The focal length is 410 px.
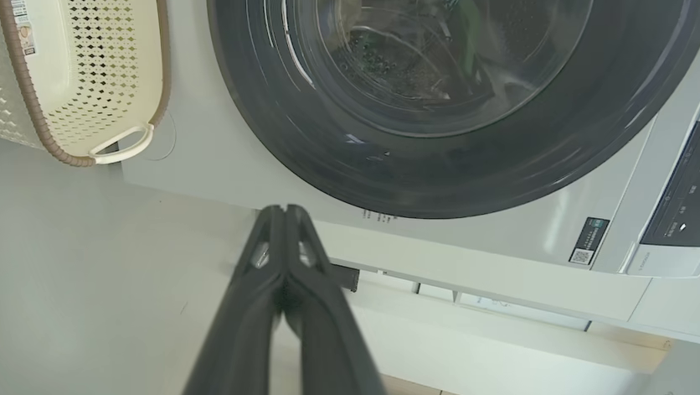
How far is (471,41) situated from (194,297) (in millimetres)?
937

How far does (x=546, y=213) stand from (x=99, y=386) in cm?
76.1

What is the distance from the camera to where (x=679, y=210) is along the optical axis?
19.57 inches

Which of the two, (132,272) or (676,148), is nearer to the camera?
(676,148)

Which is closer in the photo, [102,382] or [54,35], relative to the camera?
[54,35]

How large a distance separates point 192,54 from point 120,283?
1.569ft

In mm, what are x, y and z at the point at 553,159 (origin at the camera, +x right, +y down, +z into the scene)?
(205, -40, 450)

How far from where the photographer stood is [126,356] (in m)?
0.77

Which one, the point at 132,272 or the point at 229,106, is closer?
the point at 229,106

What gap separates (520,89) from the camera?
46.0 cm

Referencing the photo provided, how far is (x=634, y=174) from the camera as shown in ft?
1.58

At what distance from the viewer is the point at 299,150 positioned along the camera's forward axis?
0.48 metres

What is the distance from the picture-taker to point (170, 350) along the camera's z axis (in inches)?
37.89

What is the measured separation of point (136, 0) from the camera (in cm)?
43.0

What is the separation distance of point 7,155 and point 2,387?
29.9 centimetres

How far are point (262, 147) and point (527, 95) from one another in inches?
12.09

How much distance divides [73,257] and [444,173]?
1.804ft

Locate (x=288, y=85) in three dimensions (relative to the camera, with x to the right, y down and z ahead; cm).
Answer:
(-7.4, -13.5, 48.5)

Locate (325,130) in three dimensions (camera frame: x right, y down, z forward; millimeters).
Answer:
(-30, -82, 500)

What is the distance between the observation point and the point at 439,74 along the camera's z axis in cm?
47.2

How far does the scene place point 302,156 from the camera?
18.94 inches
